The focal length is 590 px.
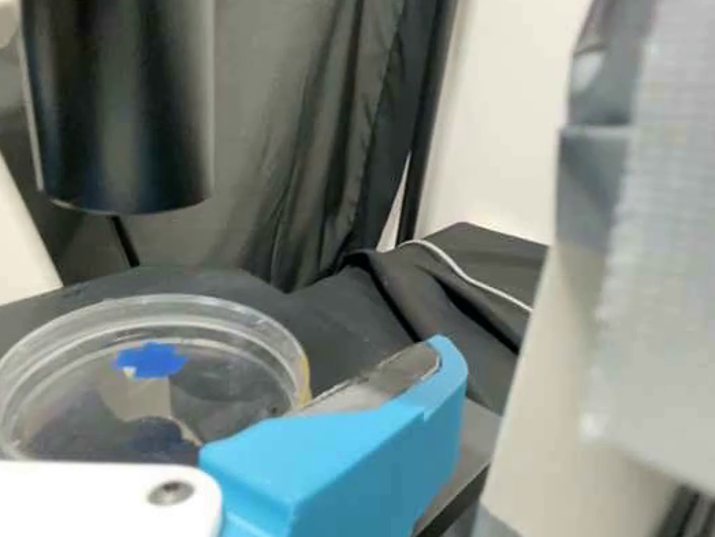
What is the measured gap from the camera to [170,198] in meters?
0.16

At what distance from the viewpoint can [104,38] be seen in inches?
5.52

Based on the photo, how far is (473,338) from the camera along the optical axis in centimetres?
56.8

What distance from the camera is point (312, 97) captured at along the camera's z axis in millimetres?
891

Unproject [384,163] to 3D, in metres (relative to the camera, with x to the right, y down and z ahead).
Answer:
(0.043, -0.168, 0.945)

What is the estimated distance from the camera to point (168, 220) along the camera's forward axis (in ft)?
2.78

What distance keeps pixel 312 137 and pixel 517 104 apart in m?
0.31

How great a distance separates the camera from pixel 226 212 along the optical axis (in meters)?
0.89

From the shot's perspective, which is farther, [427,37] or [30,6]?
[427,37]

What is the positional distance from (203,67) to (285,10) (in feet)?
2.38

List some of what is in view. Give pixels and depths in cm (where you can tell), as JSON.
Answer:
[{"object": "petri dish", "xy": [146, 372]}, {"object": "black tube", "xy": [123, 84], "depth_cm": 14.5}]

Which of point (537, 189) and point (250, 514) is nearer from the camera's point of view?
point (250, 514)

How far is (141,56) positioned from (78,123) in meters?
0.02

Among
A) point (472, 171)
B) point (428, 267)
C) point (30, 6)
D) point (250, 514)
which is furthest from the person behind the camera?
point (472, 171)

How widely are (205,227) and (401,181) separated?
30.9 centimetres

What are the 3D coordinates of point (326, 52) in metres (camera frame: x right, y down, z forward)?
(-0.045, -0.314, 0.873)

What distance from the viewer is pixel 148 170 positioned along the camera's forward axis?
15.6 cm

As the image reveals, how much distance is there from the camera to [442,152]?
2.989 feet
